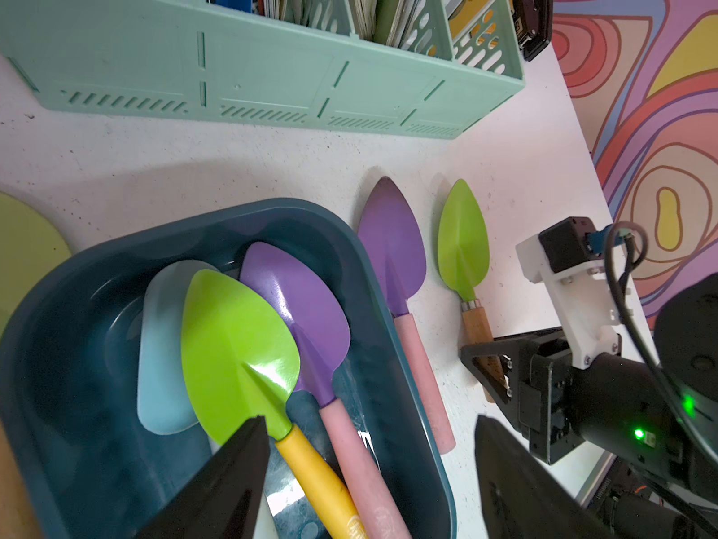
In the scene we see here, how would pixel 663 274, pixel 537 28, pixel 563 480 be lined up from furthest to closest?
pixel 663 274 > pixel 537 28 > pixel 563 480

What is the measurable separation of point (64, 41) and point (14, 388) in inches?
5.64

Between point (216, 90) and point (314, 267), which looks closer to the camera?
point (216, 90)

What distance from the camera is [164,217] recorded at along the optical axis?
0.655ft

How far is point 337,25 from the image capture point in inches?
7.33

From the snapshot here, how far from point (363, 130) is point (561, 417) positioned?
0.26 meters

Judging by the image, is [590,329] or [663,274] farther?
[663,274]

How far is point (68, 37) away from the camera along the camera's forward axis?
0.463 feet

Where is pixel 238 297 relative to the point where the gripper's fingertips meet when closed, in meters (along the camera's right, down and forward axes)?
(-0.078, -0.033, 0.094)

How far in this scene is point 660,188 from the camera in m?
0.45

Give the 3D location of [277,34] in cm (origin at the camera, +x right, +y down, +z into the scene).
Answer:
(-4.3, -11.6, 15.8)

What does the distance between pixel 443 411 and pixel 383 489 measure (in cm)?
7.2

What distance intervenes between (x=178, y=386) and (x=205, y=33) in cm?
17.5

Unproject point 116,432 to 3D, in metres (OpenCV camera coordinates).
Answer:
(-0.131, 0.083, 0.168)

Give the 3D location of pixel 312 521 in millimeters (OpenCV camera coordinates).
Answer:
(-33, 168, 218)

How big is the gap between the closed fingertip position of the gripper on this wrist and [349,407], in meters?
0.15

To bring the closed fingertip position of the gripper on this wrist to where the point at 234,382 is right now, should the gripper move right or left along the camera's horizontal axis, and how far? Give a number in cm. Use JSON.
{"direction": "left", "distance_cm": 7.9}

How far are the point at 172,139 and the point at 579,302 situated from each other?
29.1cm

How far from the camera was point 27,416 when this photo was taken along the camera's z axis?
12.1 centimetres

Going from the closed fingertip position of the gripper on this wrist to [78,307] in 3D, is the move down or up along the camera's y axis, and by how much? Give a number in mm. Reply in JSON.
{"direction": "up", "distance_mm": 32}

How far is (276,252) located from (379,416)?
14.2 centimetres

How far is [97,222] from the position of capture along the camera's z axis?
18.5 centimetres

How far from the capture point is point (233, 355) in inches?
7.42

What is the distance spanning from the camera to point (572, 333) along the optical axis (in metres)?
0.19

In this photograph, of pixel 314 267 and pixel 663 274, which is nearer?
pixel 314 267

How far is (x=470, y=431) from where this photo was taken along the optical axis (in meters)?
0.29

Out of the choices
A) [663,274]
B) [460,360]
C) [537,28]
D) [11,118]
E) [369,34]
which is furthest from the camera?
[663,274]
